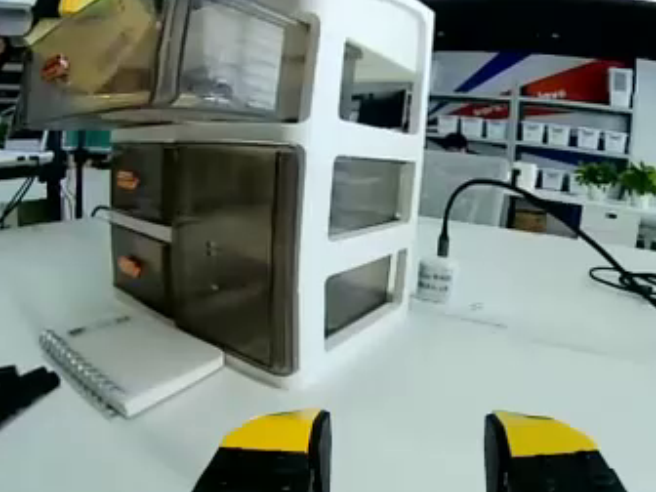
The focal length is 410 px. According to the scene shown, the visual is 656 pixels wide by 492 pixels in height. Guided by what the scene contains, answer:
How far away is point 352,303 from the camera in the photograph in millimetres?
302

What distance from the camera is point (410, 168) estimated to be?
0.317m

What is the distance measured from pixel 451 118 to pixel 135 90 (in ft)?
17.582

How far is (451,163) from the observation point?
1.016 m

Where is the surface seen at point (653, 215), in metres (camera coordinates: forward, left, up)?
(2.133, -2.157, 0.198)

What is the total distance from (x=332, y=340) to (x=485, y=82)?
5.292m

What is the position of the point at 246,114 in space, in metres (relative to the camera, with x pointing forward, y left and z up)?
(0.185, 0.040, 0.061)

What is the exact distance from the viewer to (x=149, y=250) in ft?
0.975

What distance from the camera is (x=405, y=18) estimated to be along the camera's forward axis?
26.5cm

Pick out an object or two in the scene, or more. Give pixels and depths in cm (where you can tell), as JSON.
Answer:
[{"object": "coiled black cable", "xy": [647, 286]}, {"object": "spiral notebook", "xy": [129, 360], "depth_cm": 22.3}]

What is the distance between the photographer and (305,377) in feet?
0.767

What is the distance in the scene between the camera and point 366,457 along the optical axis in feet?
0.564

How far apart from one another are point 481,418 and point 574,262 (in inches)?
19.18

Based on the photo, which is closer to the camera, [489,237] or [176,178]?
[176,178]

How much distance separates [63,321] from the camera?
0.930ft

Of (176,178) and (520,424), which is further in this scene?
(176,178)

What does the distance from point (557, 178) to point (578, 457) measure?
5047mm

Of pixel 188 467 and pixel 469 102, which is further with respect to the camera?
pixel 469 102
